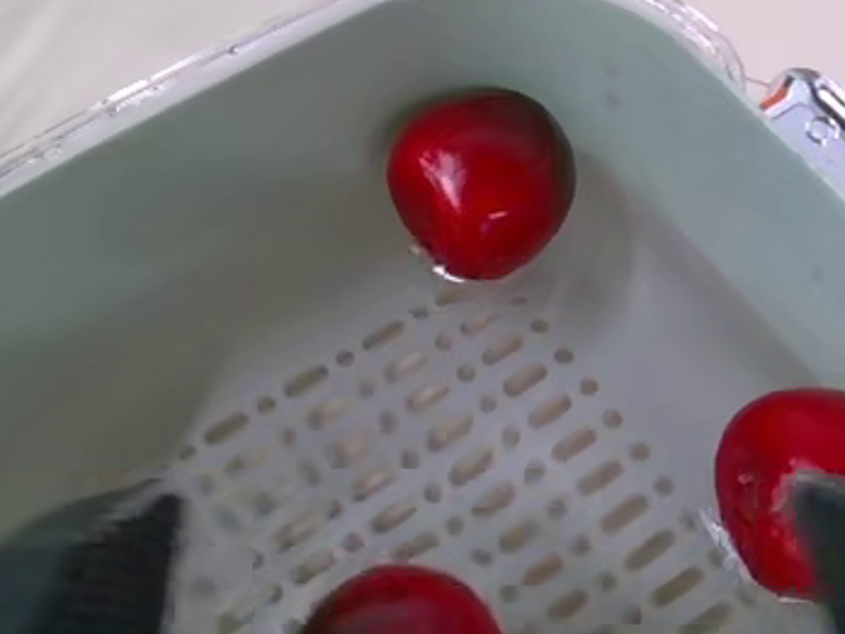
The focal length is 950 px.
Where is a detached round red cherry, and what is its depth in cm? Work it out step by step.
Position in the image: (481, 173)
Edges: (411, 229), (560, 129)
Span in the image = √((560 - 411)² + (229 - 129)²) = 179 px
True span ≈ 3.0 cm
Distance from the camera = focal length · true span / span in the image = 950 · 3.0 / 179 = 15.9 cm
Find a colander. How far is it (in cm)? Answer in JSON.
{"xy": [205, 212], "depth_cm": 16.0}
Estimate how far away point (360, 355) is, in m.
0.190
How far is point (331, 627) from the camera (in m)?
0.138
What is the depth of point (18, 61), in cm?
24.3
